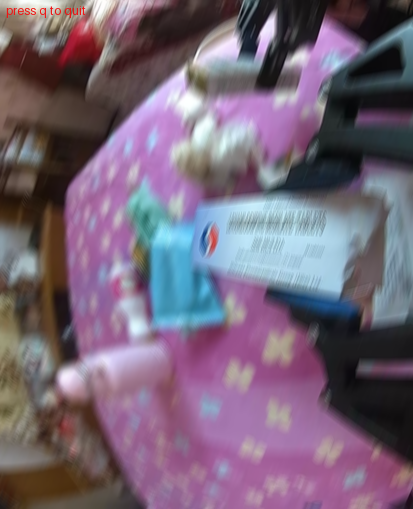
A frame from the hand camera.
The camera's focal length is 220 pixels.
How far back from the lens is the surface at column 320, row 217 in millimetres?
Roughly 79 mm from the viewpoint.
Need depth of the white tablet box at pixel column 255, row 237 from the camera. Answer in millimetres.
Around 108 mm.
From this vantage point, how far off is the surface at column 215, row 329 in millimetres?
Somewhere near 264 mm.
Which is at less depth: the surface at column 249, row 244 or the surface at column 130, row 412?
The surface at column 249, row 244, by the look of it.
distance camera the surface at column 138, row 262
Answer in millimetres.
The camera is 343 mm from the surface at column 138, row 262.
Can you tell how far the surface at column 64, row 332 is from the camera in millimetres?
1133 mm.
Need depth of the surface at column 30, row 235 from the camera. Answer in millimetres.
Looks like 1270 mm.
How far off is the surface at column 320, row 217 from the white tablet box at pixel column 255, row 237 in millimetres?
36 mm or so.
